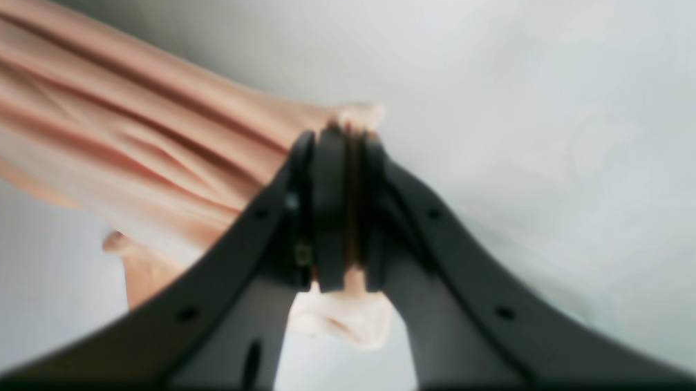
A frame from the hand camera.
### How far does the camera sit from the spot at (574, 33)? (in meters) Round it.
0.34 m

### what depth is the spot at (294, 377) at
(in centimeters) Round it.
50 cm

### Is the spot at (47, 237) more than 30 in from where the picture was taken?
no

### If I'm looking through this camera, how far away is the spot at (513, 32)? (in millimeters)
346 mm

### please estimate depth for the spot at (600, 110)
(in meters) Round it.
0.39 m

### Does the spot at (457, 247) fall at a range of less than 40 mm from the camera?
no

